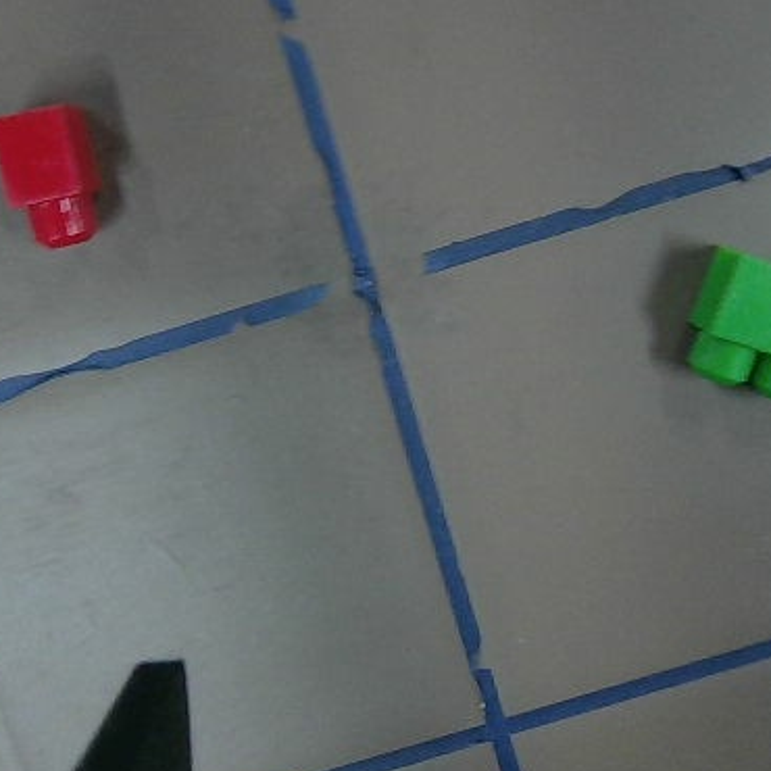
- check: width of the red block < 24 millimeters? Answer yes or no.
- no
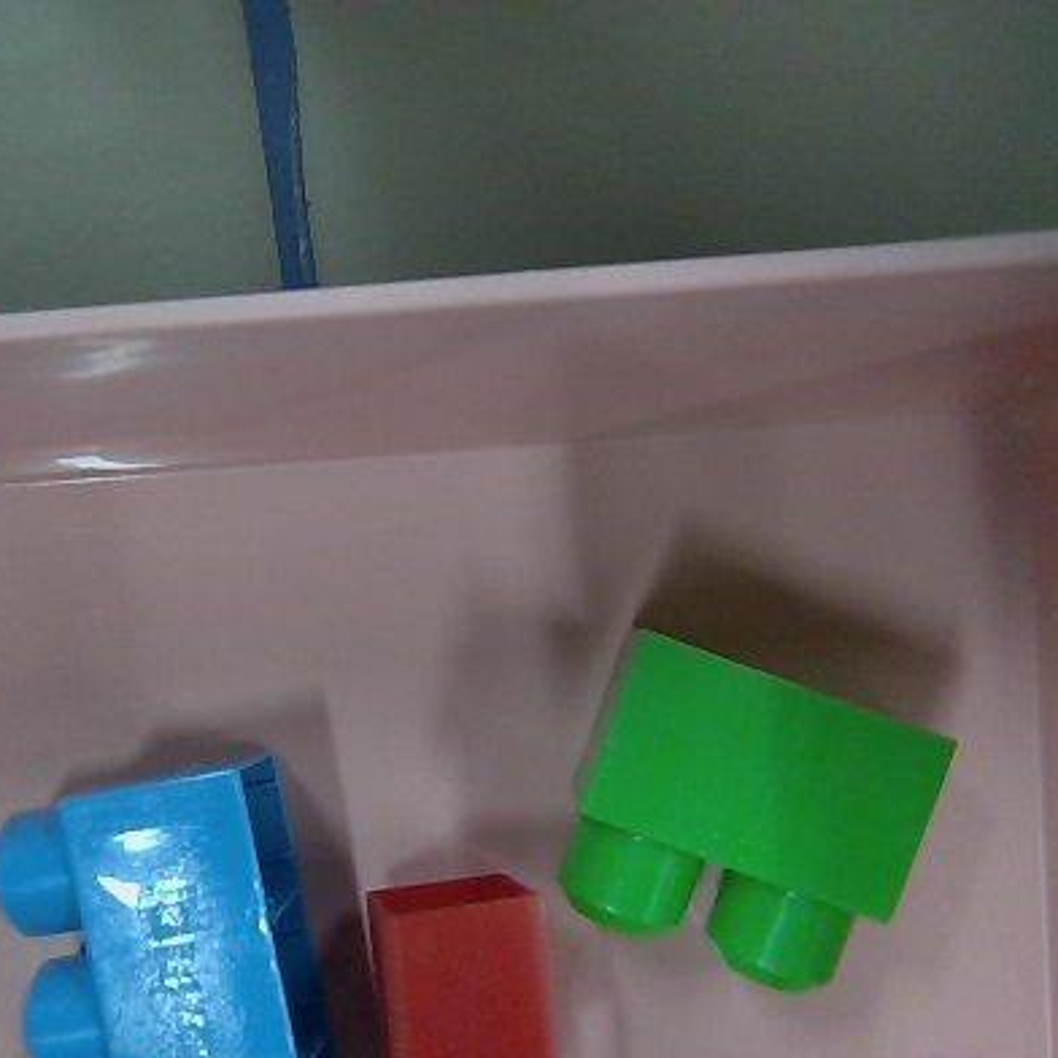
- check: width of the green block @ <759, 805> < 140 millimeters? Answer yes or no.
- yes
